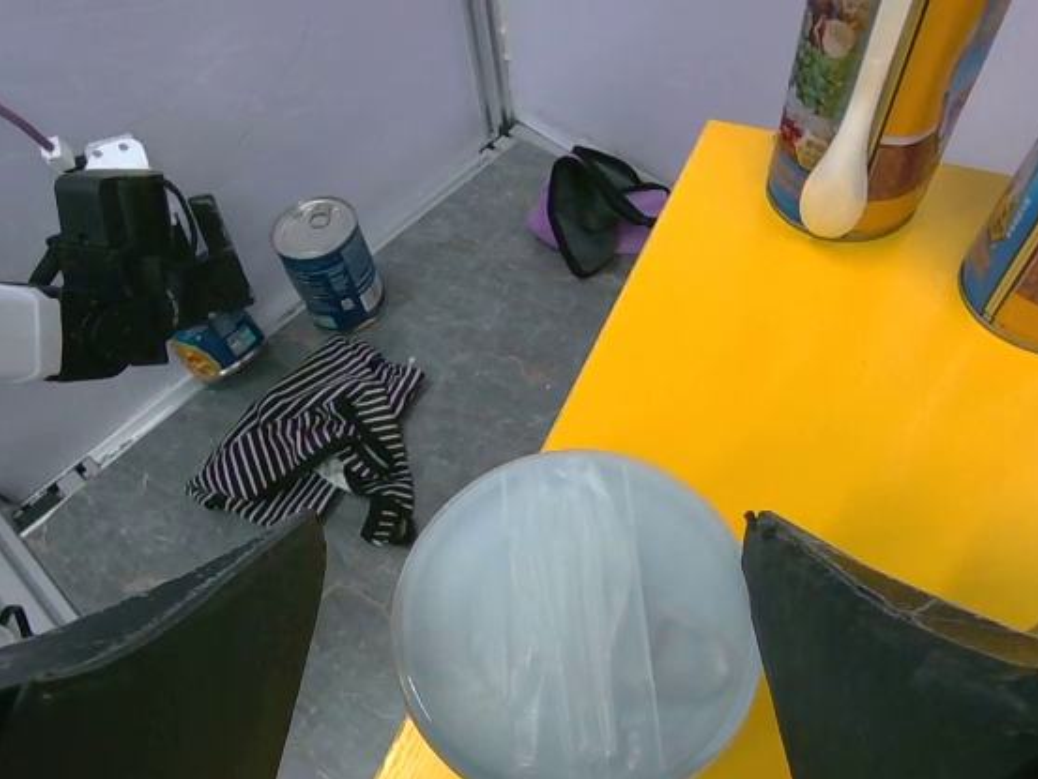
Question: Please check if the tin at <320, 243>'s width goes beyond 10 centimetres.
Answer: No.

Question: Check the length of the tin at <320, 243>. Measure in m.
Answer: 0.133

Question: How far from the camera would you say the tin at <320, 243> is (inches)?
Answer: 27.1

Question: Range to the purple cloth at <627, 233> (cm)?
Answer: 77.6

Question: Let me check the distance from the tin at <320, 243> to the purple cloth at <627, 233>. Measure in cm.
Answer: 31.5

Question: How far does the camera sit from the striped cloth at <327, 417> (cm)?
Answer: 66.6

